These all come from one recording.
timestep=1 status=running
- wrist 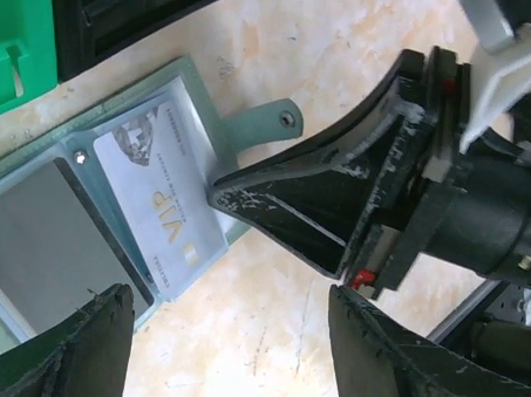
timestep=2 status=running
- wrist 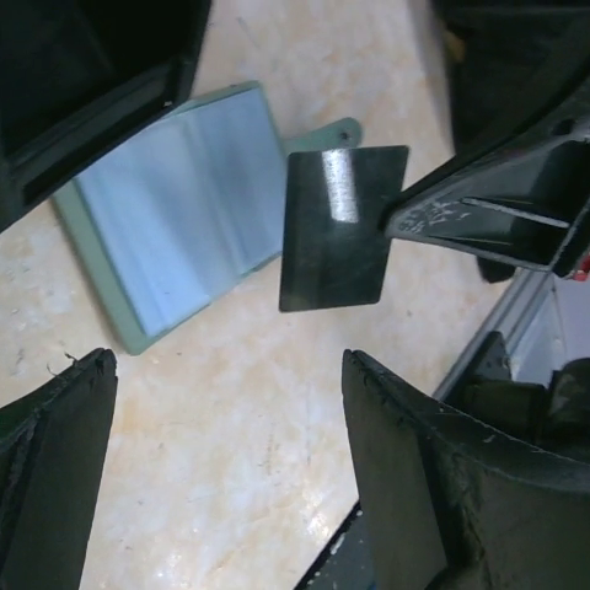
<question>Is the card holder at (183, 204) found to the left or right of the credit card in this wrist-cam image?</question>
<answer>Left</answer>
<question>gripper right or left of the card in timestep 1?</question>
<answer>Right</answer>
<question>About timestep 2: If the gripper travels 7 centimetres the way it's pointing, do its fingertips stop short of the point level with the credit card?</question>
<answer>Yes</answer>
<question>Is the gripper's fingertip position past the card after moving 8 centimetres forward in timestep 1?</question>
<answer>No</answer>
